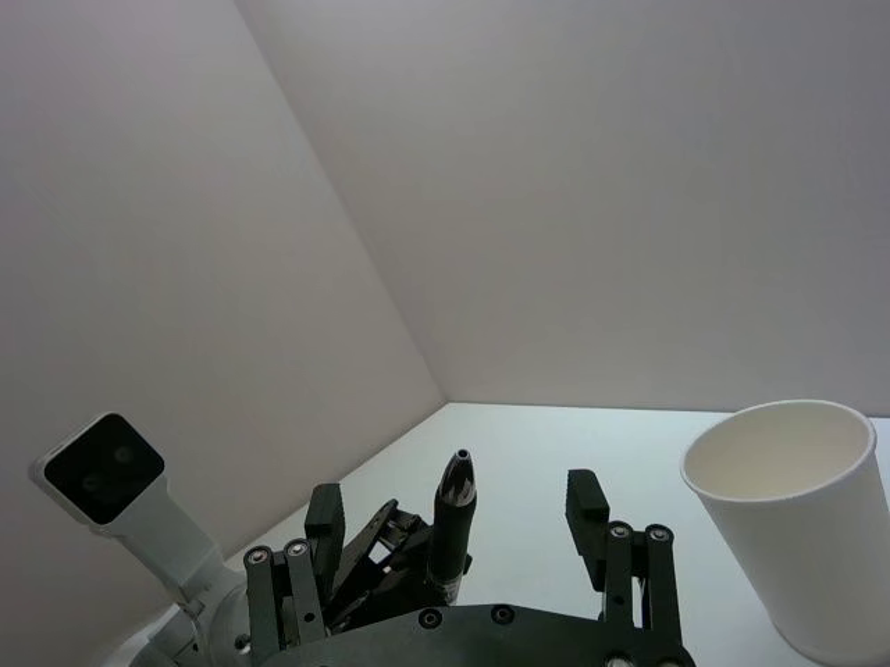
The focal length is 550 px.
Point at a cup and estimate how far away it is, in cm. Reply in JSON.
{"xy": [793, 514], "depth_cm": 23.8}
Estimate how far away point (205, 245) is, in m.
0.816
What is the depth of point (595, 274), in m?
0.577
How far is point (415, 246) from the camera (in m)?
0.821
